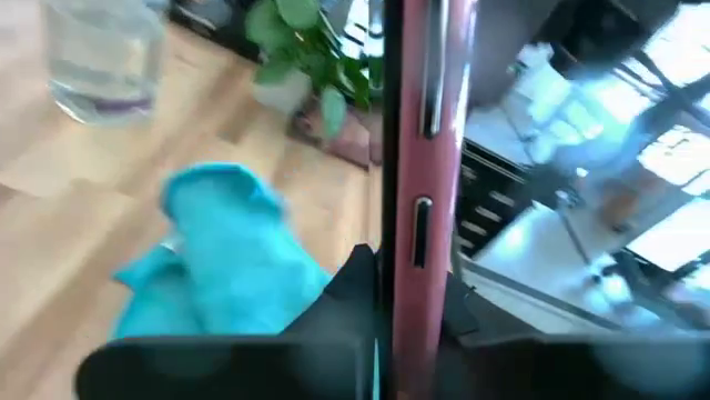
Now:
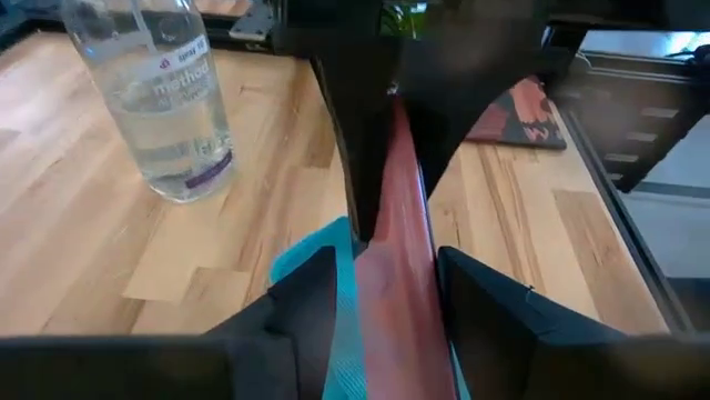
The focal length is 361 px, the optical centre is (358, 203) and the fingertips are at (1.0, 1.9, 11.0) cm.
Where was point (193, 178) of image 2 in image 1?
[104, 103]
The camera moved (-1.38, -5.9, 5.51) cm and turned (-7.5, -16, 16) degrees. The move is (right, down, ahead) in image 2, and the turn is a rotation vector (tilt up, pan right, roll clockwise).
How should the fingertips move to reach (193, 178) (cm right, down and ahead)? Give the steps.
In image 1: (104, 103)
Lens distortion: small
Without the rotation = (104, 103) rotated by (7.5, 16, -16) degrees = (206, 123)
Parallax in y = 123 - 178 = -55 px
Pixels from centre = 123 - 203 = -80 px
Depth = (focal length × move down - pixels from centre × move ahead) / parallax = (361 × (-5.9) - (-80) × 5.51) / (-55) = (-2129.9 - (-440.8)) / (-55) = -1689.1 / (-55) = 30.7 cm
Right of the camera = (x - centre x) × depth / focal length = (193 - 358) × 30.7 / 361 = -14.0 cm
Down from the camera = (y - centre y) × depth / focal length = (178 - 203) × 30.7 / 361 = -2.1 cm
Offset = (right, down, depth) - fingertips = (-14.0, -2.1, 30.7) - (1.0, 1.9, 11.0) = (-15.0, -4.0, 19.7) cm
Would the fingertips close on that exact spot? no
